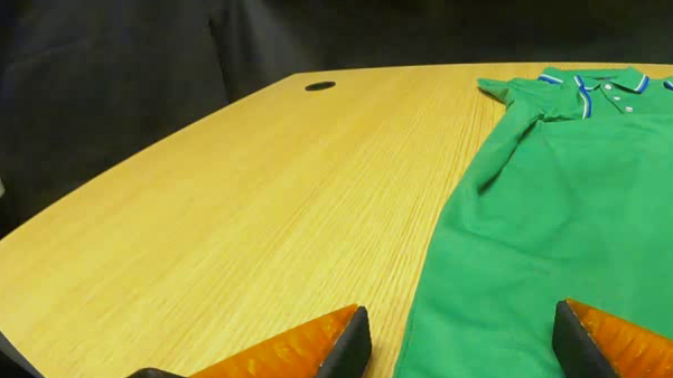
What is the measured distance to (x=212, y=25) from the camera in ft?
2.76

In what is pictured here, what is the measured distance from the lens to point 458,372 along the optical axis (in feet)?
0.43

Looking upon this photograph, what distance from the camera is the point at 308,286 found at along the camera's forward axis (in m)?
0.21

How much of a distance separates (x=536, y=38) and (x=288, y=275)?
0.64 m

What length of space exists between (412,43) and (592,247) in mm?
640

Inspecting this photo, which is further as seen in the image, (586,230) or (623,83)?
(623,83)

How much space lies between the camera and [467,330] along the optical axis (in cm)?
15.1

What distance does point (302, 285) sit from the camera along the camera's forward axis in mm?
208

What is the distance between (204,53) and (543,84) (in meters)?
0.83

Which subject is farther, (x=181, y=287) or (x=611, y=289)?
(x=181, y=287)

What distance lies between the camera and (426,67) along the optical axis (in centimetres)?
60.2

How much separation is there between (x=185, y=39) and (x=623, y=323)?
0.99 meters

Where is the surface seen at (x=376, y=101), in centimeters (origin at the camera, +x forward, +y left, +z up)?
(47.1, -5.2, 13.4)

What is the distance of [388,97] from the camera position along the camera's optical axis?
0.48 meters

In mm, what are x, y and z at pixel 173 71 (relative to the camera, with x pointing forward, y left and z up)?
(810, 441, 301)

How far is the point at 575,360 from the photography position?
0.10m

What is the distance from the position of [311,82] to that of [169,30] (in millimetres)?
465

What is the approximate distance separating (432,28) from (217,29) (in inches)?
22.69

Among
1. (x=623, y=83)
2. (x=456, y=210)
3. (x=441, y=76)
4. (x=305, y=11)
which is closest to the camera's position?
(x=456, y=210)

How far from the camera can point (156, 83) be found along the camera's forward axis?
78.9 cm

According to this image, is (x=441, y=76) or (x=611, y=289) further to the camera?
(x=441, y=76)

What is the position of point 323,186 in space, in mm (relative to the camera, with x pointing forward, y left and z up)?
(300, 11, 2)

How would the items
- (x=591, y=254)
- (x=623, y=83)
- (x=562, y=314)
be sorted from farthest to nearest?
(x=623, y=83)
(x=591, y=254)
(x=562, y=314)
